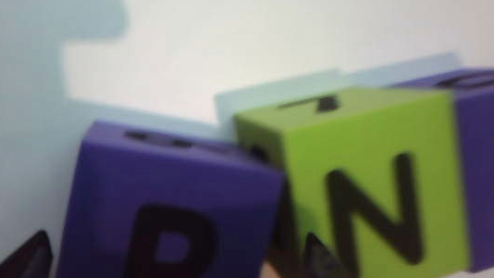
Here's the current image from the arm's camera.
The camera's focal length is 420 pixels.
[request] Which way must the camera pan, left or right, for the lime green block at (366,138) to arrive at the middle of the frame?
[reply] Right
[request] Taking x to grow rightward, would the offset dx = x_object - x_centre for the purple block at (170,218) be negative or positive?
[reply] Negative
[request] If I nudge the purple block at (170,218) away from the lime green block at (366,138), which way does it travel in the photo, left or right?
[reply] Left
